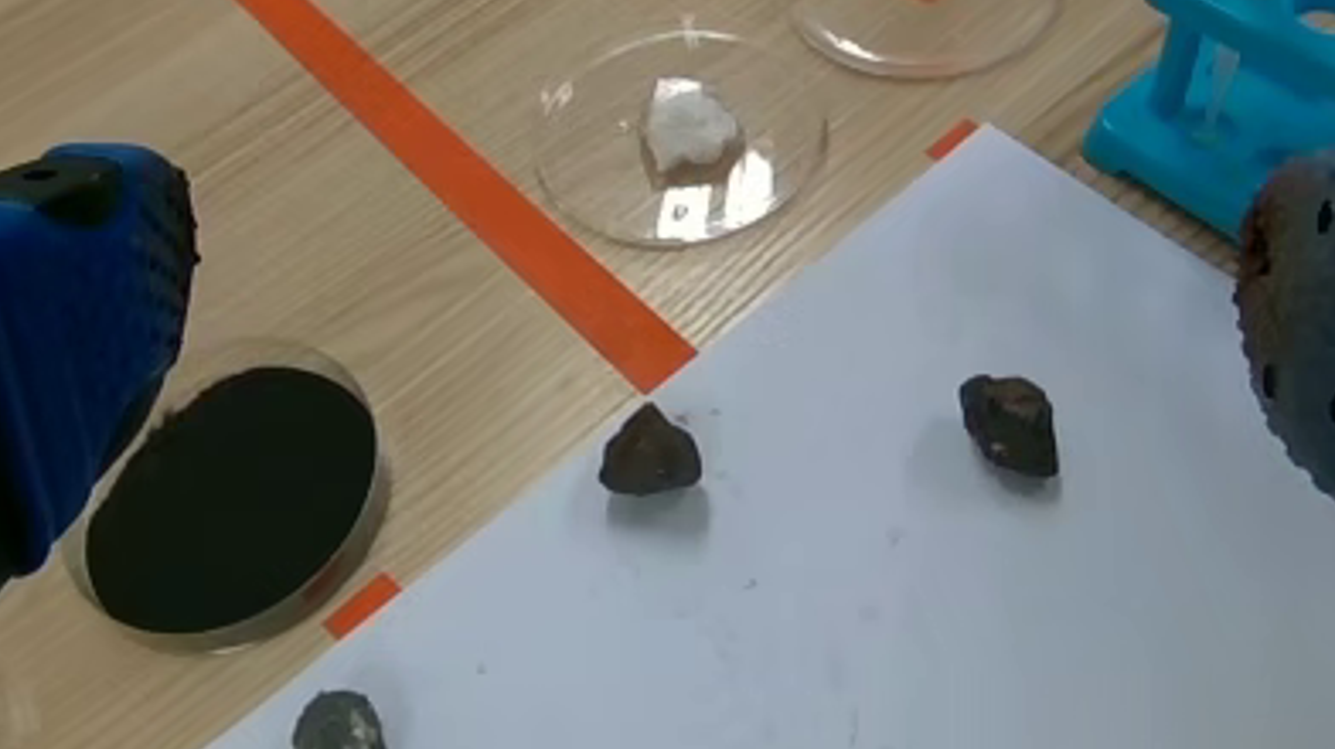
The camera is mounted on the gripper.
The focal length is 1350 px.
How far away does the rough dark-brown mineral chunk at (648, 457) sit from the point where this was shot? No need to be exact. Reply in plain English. The rough dark-brown mineral chunk at (648, 457) lies at roughly 13 in from the camera.
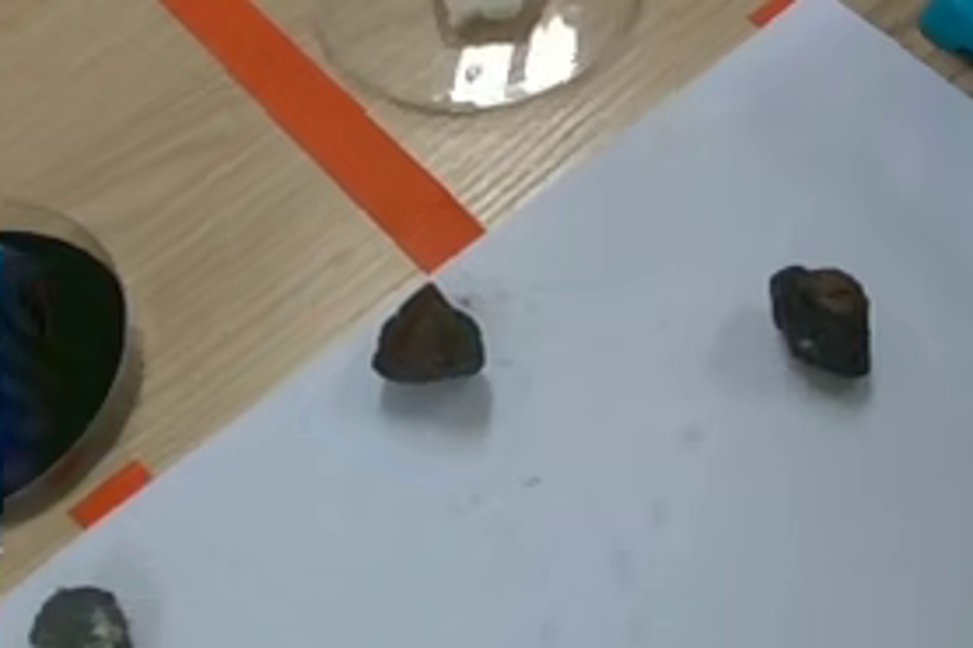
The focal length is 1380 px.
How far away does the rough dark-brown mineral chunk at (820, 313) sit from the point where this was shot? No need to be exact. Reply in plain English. The rough dark-brown mineral chunk at (820, 313) lies at roughly 12 in from the camera.
